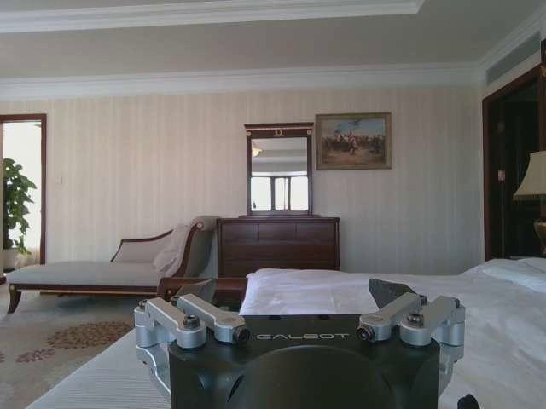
Pick the nearer of the spot at pixel (442,290) and the spot at pixel (530,110). Answer: Comparing the spot at pixel (442,290) with the spot at pixel (530,110), the nearer to the camera is the spot at pixel (442,290).
Pick the nearer of the spot at pixel (36,286) and the spot at pixel (2,127). Answer: Comparing the spot at pixel (36,286) with the spot at pixel (2,127), the nearer to the camera is the spot at pixel (36,286).
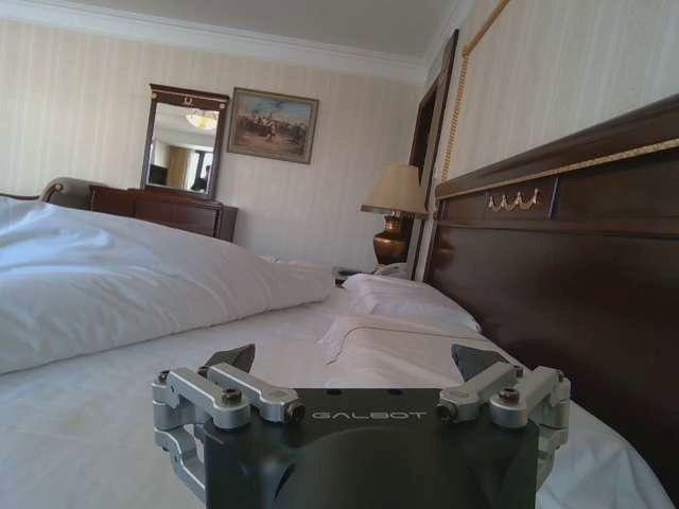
Pick the nearer of the spot at pixel (419,240) and the spot at pixel (326,128). Answer: Comparing the spot at pixel (419,240) with the spot at pixel (326,128), the nearer to the camera is the spot at pixel (419,240).
Pick the nearer of the spot at pixel (577,281) and the spot at pixel (657,198). Answer: Comparing the spot at pixel (577,281) with the spot at pixel (657,198), the nearer to the camera is the spot at pixel (657,198).
